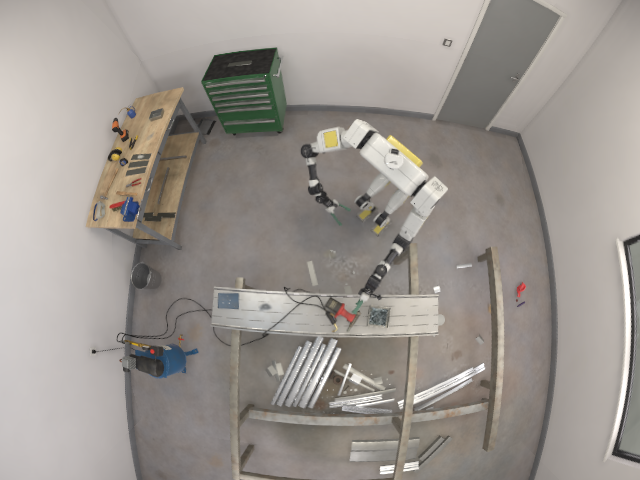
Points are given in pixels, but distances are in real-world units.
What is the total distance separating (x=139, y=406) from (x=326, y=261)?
269.3 cm

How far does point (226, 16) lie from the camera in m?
1.700

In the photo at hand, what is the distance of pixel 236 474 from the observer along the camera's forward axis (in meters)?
1.461

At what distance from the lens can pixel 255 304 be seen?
1.870 meters

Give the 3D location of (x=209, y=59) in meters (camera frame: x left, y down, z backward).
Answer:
(1.174, -1.918, -2.180)

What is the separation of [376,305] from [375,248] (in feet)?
2.571

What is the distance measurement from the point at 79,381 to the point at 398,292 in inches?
123.71

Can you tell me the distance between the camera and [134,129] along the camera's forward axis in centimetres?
196.7

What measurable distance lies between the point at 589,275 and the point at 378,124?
301.1cm

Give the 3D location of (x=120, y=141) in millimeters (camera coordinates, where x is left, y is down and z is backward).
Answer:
(1945, -960, -1937)

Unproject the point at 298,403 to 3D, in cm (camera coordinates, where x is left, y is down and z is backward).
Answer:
(19.8, 150.8, -211.3)

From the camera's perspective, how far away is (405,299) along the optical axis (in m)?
1.857

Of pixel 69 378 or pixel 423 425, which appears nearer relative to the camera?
pixel 69 378

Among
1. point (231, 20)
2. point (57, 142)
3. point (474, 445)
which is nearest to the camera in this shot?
point (57, 142)

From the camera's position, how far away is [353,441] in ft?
6.464

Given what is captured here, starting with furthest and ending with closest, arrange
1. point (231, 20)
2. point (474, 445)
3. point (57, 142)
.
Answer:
point (474, 445) > point (231, 20) > point (57, 142)

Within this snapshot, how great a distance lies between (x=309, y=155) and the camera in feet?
5.759

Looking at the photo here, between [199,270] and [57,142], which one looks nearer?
[57,142]

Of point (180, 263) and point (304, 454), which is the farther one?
point (180, 263)

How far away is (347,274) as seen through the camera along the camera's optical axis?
2.452 metres

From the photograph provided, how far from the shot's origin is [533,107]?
7.594ft

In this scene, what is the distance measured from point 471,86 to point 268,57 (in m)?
2.236

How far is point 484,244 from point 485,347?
1.104m
